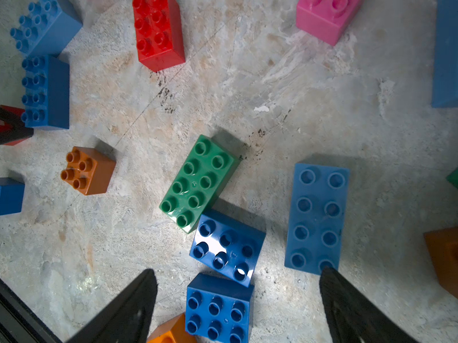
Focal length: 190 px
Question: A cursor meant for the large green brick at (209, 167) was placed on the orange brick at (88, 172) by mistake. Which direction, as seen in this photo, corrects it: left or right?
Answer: right

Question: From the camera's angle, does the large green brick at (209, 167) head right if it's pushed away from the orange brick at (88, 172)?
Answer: yes

